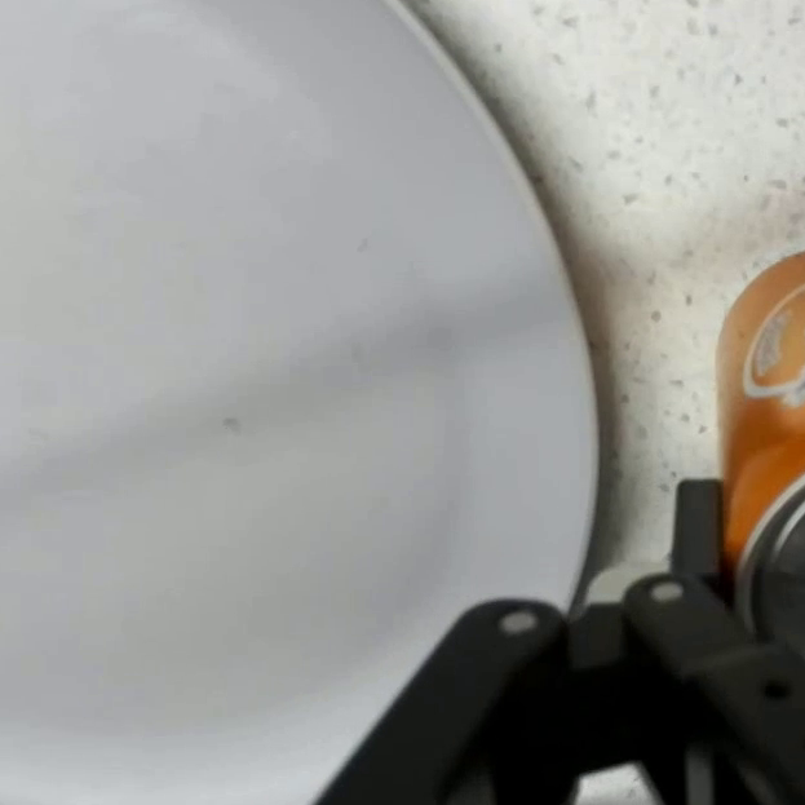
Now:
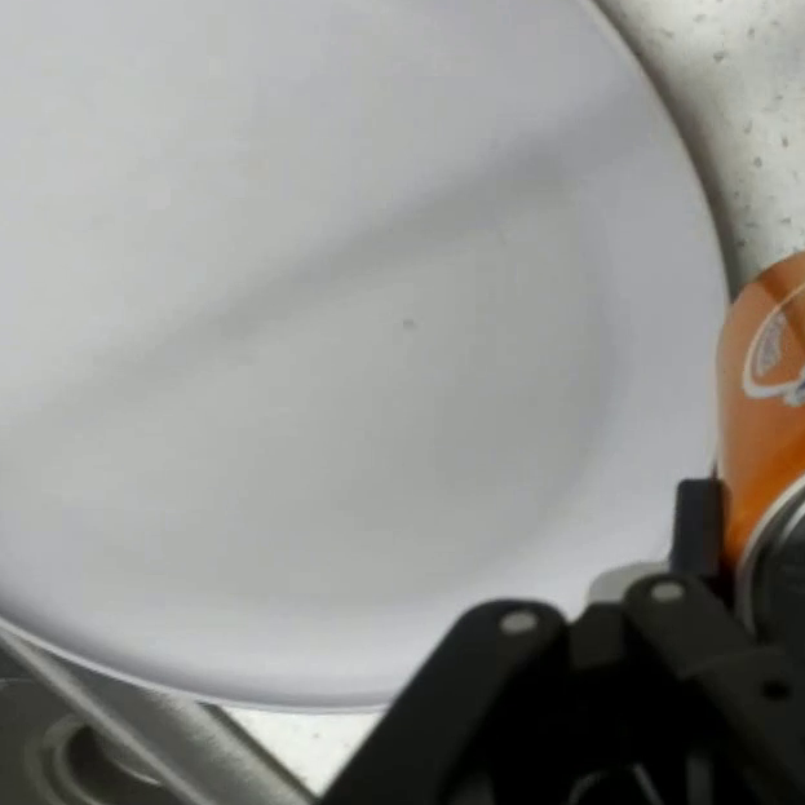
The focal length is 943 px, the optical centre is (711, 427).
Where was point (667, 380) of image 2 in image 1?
[519, 533]
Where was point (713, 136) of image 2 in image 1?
[612, 279]
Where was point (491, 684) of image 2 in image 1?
on the gripper
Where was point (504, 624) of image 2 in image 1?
on the gripper
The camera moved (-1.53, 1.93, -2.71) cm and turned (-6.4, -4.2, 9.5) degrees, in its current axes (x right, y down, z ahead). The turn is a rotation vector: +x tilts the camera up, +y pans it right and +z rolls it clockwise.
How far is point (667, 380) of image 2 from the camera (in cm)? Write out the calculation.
Match in image 1: (519, 533)
Lens distortion: small
Without the rotation = (519, 533) rotated by (6.4, 4.2, -9.5) degrees = (602, 451)
Disparity in y = 451 - 380 = 71 px
Pixels from centre = 451 - 427 = 24 px
Depth = (focal length * move down - pixels from centre * move ahead) / disparity = (943 * 1.93 - 24 * (-2.71)) / 71 = (1819.99 - (-65.04)) / 71 = 1885.03 / 71 = 26.5 cm
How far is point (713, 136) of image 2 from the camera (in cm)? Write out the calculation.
Match in image 1: (612, 279)
Lens distortion: small
Without the rotation = (612, 279) rotated by (6.4, 4.2, -9.5) degrees = (648, 184)
Disparity in x = 648 - 713 = -65 px
Pixels from centre = 648 - 711 = -63 px
Depth = (focal length * move right - pixels from centre * move ahead) / disparity = (943 * (-1.53) - (-63) * (-2.71)) / (-65) = (-1442.79 - 170.73) / (-65) = -1613.52 / (-65) = 24.8 cm
